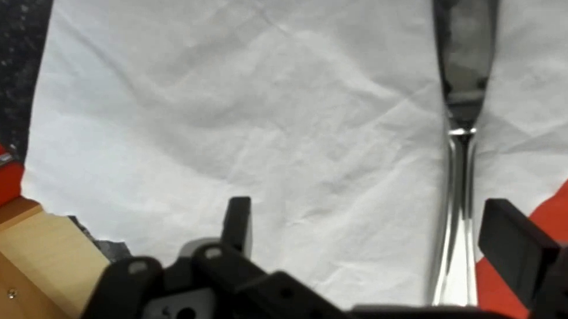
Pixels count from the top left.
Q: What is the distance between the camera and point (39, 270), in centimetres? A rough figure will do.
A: Approximately 45cm
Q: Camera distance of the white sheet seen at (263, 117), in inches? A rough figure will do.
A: Approximately 6in
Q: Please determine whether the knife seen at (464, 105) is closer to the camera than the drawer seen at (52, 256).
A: Yes
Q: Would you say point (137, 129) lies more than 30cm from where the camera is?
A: No
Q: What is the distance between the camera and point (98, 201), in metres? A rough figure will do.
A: Approximately 0.19m
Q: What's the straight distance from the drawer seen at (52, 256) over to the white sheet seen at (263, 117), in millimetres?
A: Approximately 371mm
